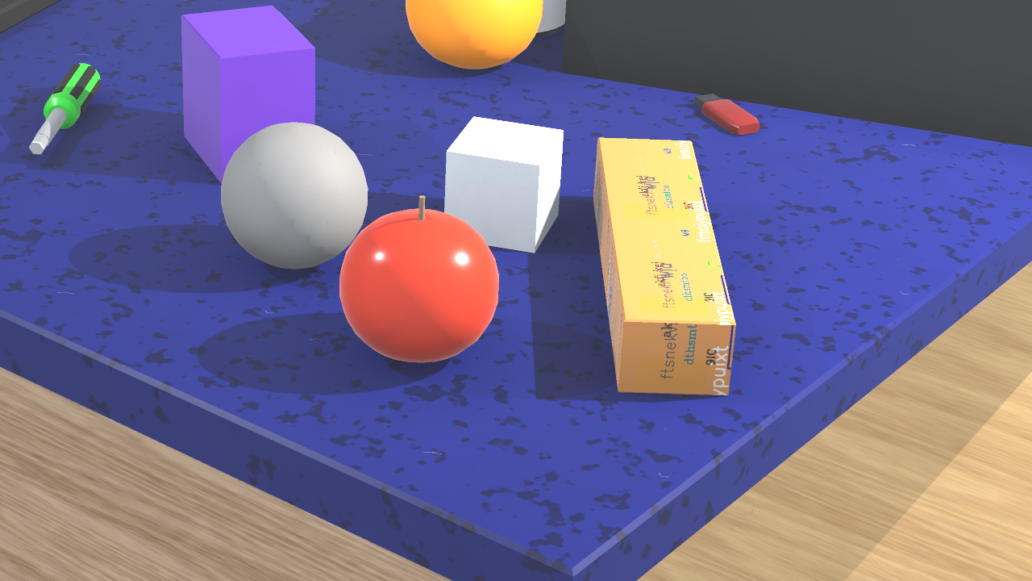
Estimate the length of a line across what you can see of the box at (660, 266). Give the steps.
True size ≈ 5.4 cm
Edge pixels: (603, 274), (719, 259)
Size in pixels = √((719 − 603)² + (274 − 259)²) = 117 px
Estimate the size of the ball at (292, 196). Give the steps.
True size ≈ 6.5 cm
Edge pixels: (221, 196), (367, 196)
Size in pixels = 367 − 221 = 146 px
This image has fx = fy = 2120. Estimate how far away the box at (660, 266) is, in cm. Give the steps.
Depth = focal length × true size ÷ size in pixels = 2120 × 5.4 ÷ 117 = 97.8 cm
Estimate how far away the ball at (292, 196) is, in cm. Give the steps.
Depth = focal length × true size ÷ size in pixels = 2120 × 6.5 ÷ 146 = 94.4 cm
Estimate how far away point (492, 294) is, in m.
0.886
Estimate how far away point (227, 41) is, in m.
1.043
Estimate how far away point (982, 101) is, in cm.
114.5
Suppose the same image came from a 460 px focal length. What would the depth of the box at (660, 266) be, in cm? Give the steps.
Depth = focal length × true size ÷ size in pixels = 460 × 5.4 ÷ 117 = 21.2 cm
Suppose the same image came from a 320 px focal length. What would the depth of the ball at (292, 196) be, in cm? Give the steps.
Depth = focal length × true size ÷ size in pixels = 320 × 6.5 ÷ 146 = 14.2 cm
